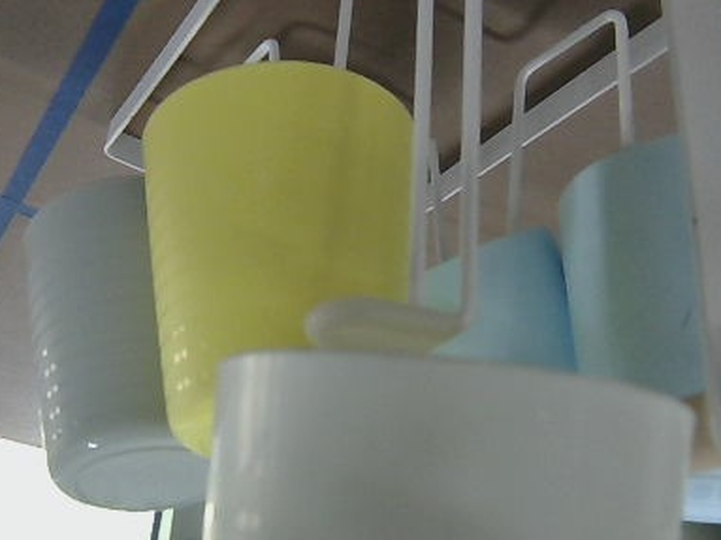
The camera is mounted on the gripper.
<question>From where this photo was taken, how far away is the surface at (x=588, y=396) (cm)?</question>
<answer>Approximately 10.7 cm.</answer>
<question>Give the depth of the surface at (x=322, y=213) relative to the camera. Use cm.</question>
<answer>Looks like 19.4 cm.</answer>
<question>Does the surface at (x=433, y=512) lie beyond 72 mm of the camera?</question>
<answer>yes</answer>
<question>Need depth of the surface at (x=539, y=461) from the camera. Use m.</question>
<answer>About 0.105 m from the camera.</answer>
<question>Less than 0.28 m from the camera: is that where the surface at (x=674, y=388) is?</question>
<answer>yes</answer>
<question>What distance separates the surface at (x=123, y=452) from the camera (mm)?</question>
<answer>Somewhere near 231 mm.</answer>
